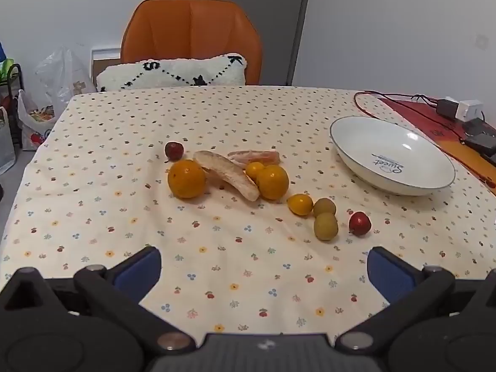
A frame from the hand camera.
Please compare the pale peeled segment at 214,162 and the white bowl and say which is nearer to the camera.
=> the pale peeled segment
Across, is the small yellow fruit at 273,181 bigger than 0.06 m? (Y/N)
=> N
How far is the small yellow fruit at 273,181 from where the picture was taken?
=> 0.347 m
